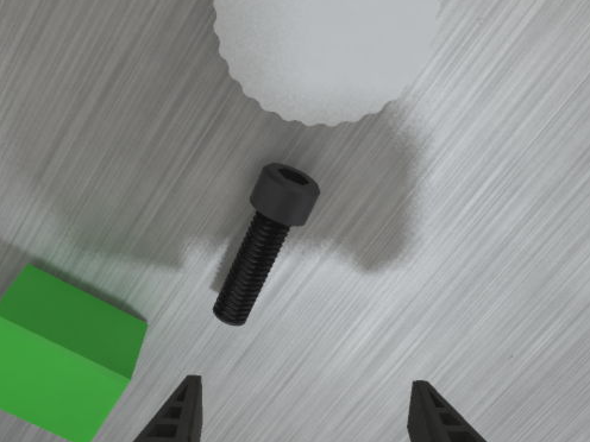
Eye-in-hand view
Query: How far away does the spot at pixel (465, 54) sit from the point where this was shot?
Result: 7.4 inches.
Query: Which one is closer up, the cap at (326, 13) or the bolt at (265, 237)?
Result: The cap.
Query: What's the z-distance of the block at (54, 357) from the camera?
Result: 7.4 inches.
